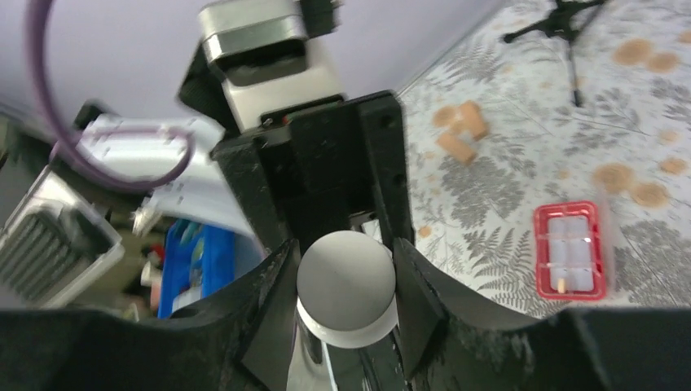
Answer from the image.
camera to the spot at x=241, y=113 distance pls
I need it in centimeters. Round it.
19 centimeters
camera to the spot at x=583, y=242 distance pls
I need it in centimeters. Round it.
40 centimeters
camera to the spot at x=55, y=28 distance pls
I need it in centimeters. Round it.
56 centimeters
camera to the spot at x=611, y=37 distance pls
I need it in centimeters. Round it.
48 centimeters
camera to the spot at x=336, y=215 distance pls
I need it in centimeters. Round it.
23 centimeters
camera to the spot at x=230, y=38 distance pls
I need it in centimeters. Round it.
14 centimeters
